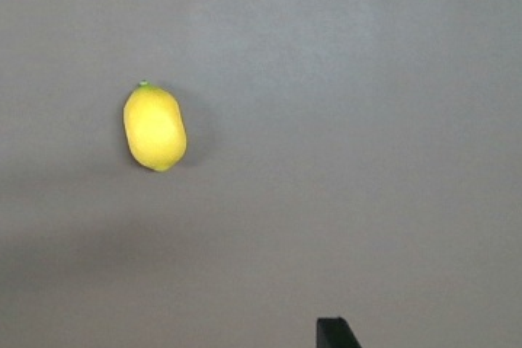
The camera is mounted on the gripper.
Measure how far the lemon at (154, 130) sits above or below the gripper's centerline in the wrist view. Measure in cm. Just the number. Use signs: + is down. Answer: -0.8
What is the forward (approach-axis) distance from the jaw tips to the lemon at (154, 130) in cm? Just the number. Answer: 37.9
